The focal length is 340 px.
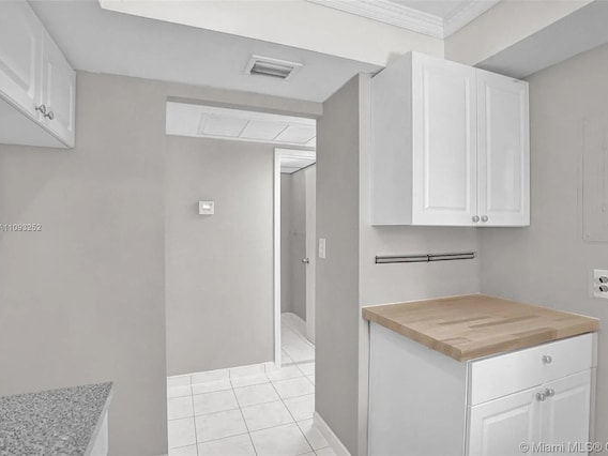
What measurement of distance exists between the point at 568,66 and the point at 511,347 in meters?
1.40

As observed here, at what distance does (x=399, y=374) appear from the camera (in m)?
1.65

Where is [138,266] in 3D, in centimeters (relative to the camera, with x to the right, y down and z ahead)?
(-90, 21, 190)

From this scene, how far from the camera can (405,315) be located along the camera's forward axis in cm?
172

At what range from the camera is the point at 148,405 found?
191 centimetres

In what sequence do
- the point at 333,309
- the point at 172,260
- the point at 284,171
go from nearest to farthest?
1. the point at 333,309
2. the point at 172,260
3. the point at 284,171

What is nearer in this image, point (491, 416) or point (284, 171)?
point (491, 416)

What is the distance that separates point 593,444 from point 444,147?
1.53 metres

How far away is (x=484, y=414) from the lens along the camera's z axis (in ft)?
4.14

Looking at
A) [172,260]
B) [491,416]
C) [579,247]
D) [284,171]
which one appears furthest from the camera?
[284,171]

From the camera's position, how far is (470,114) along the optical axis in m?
1.69

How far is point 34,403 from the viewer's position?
3.00ft

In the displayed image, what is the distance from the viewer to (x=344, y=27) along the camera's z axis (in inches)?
66.0

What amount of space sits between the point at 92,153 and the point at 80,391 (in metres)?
1.30

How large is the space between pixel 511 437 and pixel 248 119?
2.40 metres

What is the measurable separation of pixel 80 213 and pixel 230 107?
100 cm

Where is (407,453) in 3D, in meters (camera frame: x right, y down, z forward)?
(0.48, 1.05, 1.58)

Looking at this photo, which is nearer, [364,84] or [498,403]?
[498,403]

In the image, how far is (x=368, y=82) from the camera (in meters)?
1.89

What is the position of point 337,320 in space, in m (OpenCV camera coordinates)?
(0.21, 0.57, 2.12)

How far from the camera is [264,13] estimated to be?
1525mm

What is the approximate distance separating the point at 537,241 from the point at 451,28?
1.24 meters

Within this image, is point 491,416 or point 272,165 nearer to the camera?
point 491,416
